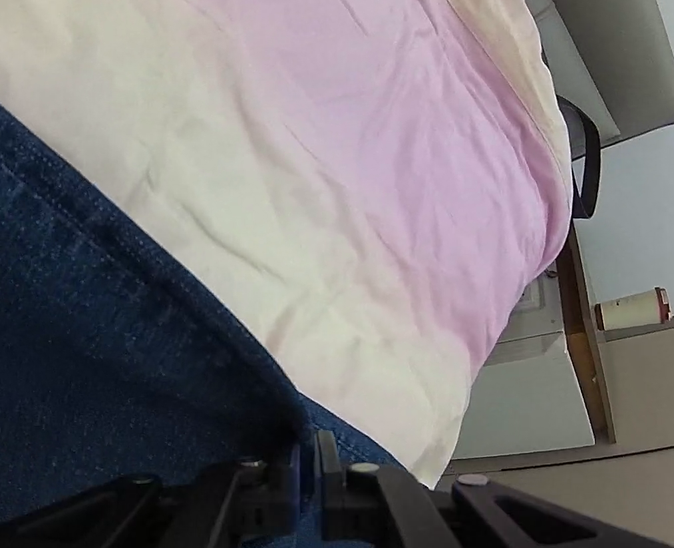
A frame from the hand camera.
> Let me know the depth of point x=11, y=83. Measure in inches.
7.3
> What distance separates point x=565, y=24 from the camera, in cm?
74.0
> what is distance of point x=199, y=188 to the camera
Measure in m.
0.284
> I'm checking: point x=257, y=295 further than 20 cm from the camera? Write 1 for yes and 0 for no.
1
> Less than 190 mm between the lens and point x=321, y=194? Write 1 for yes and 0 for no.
0
